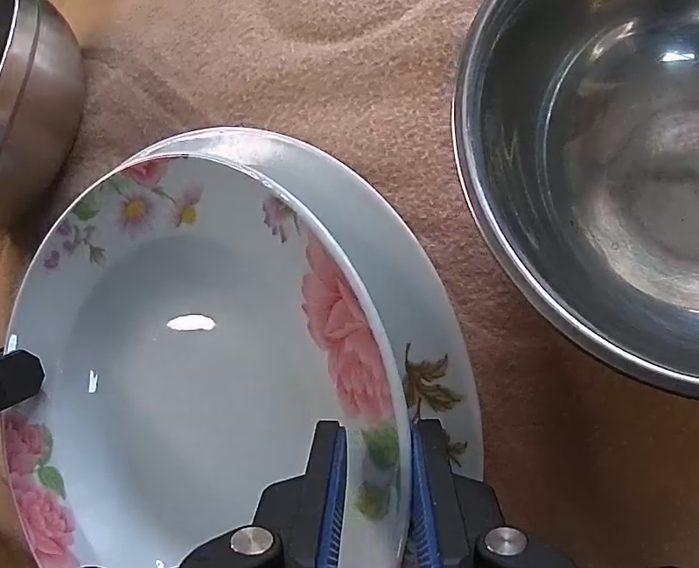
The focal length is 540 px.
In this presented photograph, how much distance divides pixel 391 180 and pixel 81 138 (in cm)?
17.5

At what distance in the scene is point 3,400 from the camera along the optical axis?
0.17 metres

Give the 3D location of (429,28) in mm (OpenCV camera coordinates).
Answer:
(27, -87, 169)

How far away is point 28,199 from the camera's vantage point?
22.9 cm

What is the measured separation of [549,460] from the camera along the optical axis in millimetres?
134

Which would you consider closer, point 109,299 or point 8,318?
point 109,299

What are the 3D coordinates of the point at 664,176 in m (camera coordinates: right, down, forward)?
(0.079, -0.028, 0.119)

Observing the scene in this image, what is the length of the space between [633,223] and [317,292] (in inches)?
3.31

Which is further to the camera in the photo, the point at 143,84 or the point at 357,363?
the point at 143,84

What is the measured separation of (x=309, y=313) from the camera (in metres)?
0.15

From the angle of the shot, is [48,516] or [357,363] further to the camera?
[48,516]

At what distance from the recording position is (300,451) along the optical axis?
15.2 centimetres

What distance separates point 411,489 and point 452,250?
7.6cm

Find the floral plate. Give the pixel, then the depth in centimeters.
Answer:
[194,353], 17.6 centimeters

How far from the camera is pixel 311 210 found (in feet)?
0.43

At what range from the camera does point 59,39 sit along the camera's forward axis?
0.21m

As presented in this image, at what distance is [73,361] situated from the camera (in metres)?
0.20

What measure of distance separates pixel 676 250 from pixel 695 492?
6.4 cm
